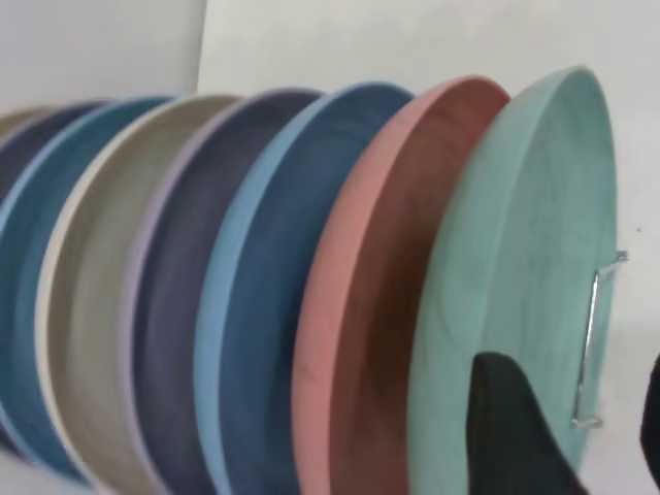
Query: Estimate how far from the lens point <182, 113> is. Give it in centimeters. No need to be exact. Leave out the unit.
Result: 25
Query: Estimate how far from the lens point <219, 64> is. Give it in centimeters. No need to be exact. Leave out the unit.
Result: 47
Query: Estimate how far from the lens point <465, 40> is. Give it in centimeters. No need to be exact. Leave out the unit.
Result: 38
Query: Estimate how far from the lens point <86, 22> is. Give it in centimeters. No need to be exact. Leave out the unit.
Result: 49
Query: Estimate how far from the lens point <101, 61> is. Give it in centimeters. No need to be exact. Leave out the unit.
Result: 50
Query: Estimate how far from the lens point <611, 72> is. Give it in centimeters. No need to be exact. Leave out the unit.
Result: 34
